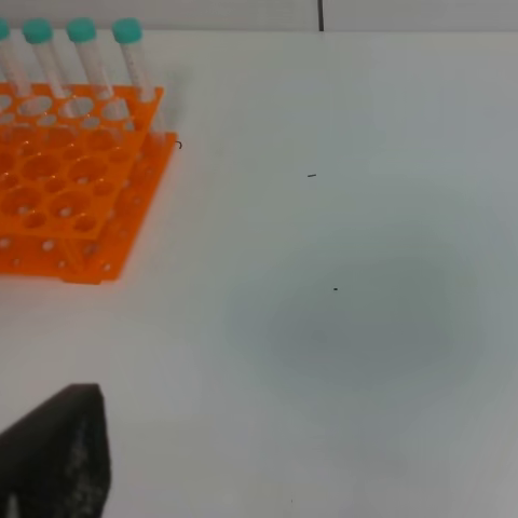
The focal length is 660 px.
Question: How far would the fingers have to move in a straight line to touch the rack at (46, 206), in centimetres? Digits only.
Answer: 38.9

